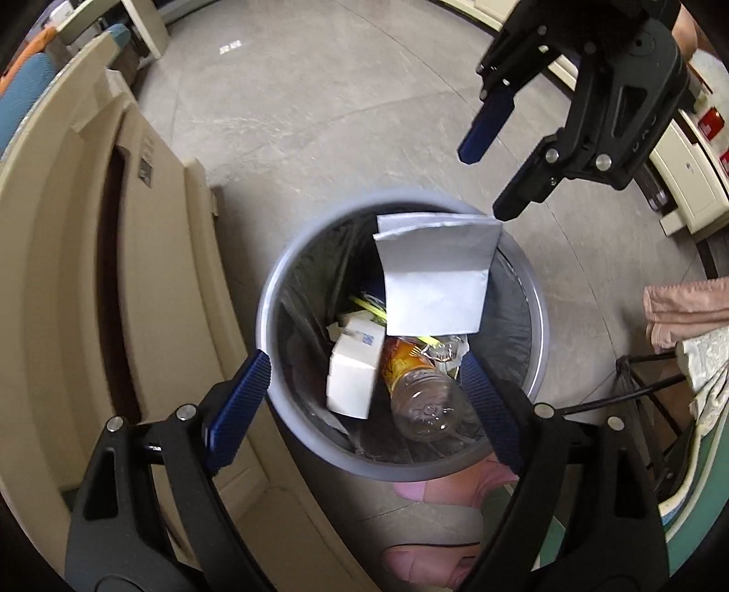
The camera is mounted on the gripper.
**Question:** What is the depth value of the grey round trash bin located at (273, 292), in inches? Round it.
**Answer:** Somewhere near 8 in.

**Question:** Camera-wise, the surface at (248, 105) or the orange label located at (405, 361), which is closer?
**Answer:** The orange label located at (405, 361) is in front.

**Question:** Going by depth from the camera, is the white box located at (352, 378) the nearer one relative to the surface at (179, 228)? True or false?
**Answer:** True.

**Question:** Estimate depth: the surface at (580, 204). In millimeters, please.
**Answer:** Close to 485 mm.

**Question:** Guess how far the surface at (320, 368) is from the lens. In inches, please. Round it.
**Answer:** Depth: 11 in.

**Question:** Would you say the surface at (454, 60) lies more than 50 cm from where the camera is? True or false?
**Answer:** True.

